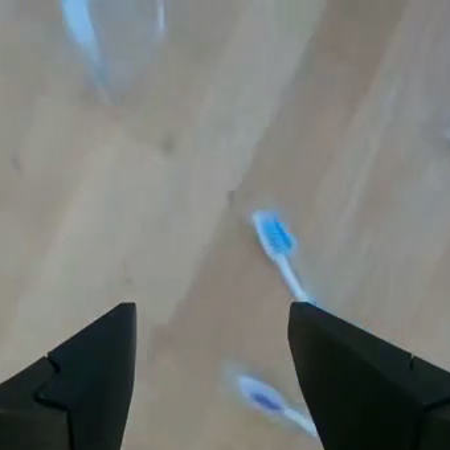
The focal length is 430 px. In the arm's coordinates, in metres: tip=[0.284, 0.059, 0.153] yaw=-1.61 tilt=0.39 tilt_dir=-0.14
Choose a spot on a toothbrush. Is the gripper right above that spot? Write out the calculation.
Toothbrush: pixel (278, 242)
Where the gripper would land: (178, 282)
Offset right in the picture ≈ 0.063 m
Offset up in the picture ≈ 0.024 m
Picture right, in the arm's axes = (cos(yaw), sin(yaw)) = (cos(-1.61), sin(-1.61)) = (-0.039, -0.999)
Picture up, in the arm's axes = (-sin(yaw), cos(yaw)) = (0.999, -0.039)
Move = offset right × picture right + offset up × picture up = 0.063 × (-0.039, -0.999) + 0.024 × (0.999, -0.039) = (0.022, -0.064) m
Goal = tip + move = (0.284, 0.059) + (0.022, -0.064) = (0.306, -0.005) m
Length of the move = √(0.022² + (-0.064)²) = 0.068 m
Lined up (within 0.02 m)? 0.068 ≥ 0.02, so no
